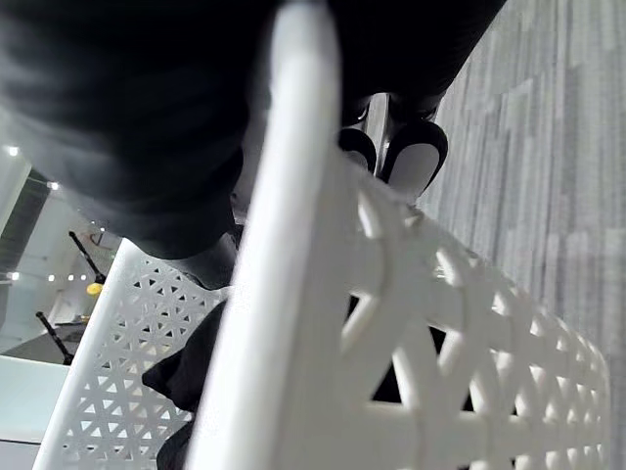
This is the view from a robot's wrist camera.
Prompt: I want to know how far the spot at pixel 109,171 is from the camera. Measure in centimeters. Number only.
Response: 5.0

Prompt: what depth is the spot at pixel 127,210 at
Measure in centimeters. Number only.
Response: 5.8

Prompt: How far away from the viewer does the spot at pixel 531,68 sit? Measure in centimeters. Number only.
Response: 80.1

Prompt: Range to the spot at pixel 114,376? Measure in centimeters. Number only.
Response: 19.7

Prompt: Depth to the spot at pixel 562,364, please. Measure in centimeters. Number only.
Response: 11.1

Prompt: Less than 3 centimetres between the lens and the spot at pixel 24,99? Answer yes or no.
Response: No.

